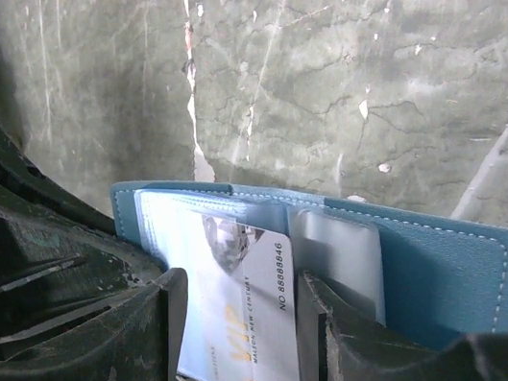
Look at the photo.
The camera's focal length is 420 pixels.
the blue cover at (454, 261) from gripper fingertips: 7.1 centimetres
